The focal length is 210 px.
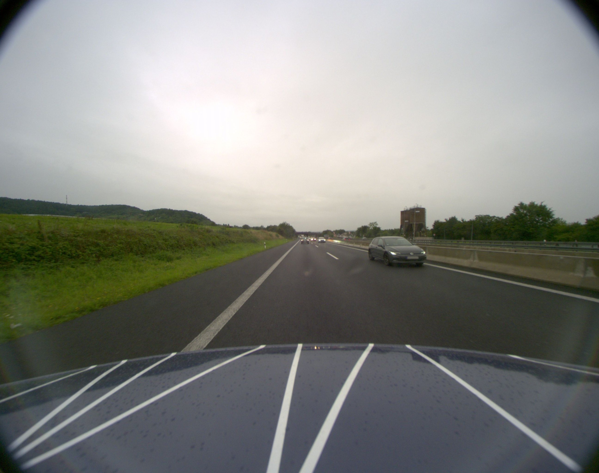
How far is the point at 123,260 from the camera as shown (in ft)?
35.6

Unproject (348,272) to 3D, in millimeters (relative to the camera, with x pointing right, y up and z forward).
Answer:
(2176, -1525, 9663)

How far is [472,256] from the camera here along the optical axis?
359 inches

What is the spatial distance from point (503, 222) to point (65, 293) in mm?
93331

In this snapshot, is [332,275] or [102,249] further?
[102,249]

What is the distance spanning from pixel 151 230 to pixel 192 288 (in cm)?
1171

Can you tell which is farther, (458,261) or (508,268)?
(458,261)

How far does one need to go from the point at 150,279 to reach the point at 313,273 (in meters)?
6.99

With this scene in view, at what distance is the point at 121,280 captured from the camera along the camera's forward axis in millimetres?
8647

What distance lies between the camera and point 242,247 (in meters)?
28.2

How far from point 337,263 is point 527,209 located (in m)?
75.6

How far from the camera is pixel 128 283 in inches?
325

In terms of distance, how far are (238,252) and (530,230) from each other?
75638 millimetres

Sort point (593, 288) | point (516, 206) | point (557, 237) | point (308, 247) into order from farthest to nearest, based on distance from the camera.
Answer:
point (557, 237)
point (516, 206)
point (308, 247)
point (593, 288)

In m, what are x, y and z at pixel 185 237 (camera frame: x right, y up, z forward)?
(-10.22, 0.12, 18.68)

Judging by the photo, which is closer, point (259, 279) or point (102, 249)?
point (259, 279)

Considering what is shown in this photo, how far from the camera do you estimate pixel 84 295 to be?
6.71m

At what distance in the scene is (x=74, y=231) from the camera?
1014 cm

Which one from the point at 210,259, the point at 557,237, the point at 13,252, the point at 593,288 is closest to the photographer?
the point at 593,288

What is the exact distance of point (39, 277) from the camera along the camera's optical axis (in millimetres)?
7024

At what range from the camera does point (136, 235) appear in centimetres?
1355

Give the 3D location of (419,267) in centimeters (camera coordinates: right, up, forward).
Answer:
(587, -140, 1040)

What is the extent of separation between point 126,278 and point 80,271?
1522mm
